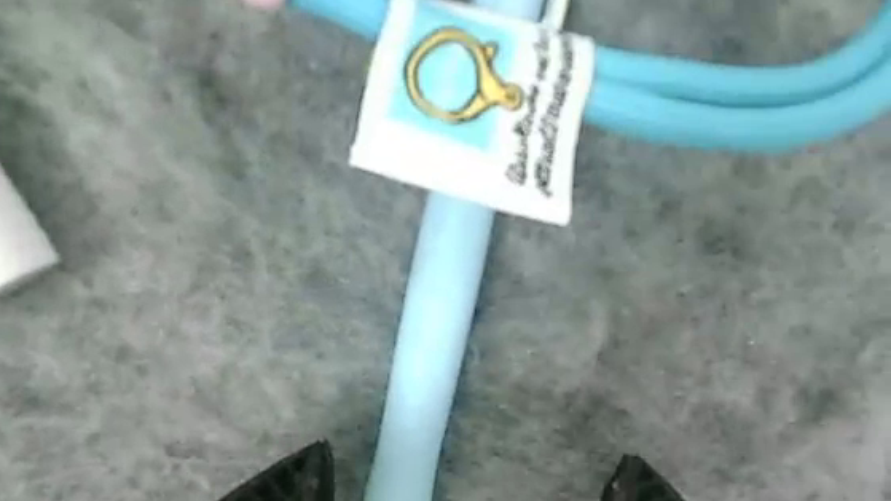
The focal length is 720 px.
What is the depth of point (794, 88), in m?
0.094
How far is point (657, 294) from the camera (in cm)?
12.3
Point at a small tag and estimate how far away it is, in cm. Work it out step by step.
Position in the image: (474, 98)
Endpoints: (456, 196), (503, 17)
Size in the image = √((503 − 456)² + (196 − 17)²) = 185 px
Actual size ≈ 2.3 cm
Depth = focal length × actual size / size in the image = 720 × 2.3 / 185 = 9.0 cm
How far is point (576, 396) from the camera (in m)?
0.125
